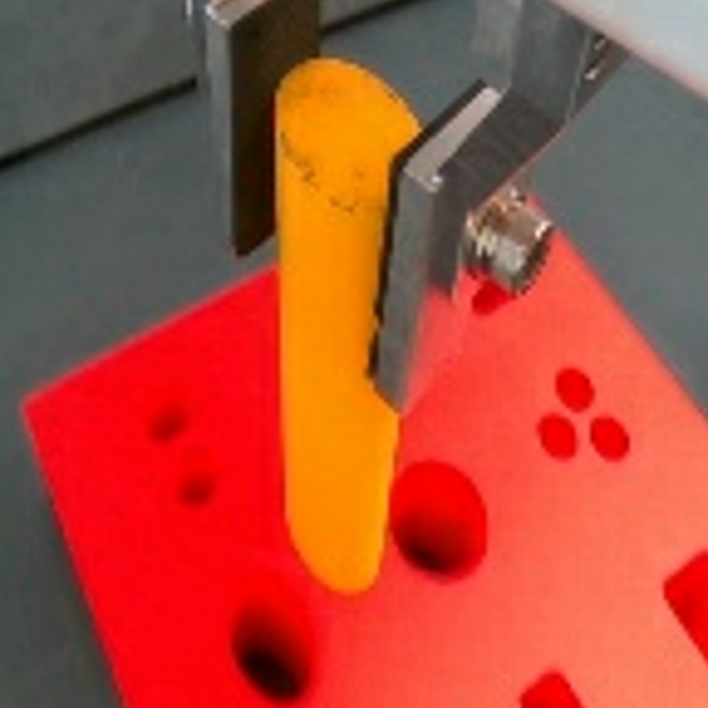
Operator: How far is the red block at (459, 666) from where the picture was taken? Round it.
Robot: I'd estimate 25 centimeters.
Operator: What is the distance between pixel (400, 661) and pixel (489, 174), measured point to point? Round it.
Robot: My estimate is 17 centimeters.
